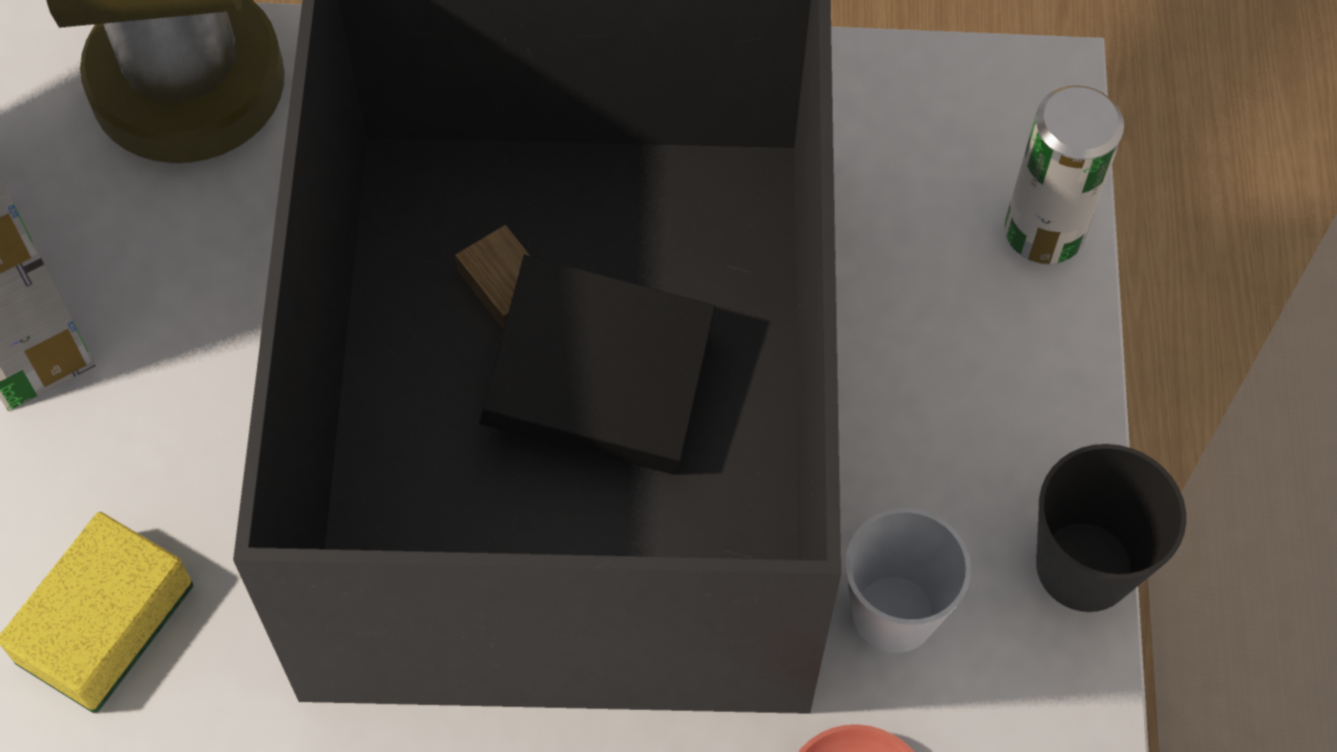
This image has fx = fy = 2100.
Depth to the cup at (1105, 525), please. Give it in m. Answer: 1.28 metres
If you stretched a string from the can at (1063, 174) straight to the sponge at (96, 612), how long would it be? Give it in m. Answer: 0.63 metres
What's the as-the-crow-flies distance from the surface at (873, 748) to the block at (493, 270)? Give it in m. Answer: 0.39 metres
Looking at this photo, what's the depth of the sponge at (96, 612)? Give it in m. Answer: 1.21 metres
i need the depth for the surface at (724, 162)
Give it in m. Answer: 1.40 metres
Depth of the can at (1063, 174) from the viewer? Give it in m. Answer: 1.27 metres
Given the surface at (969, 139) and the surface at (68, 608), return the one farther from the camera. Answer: the surface at (969, 139)
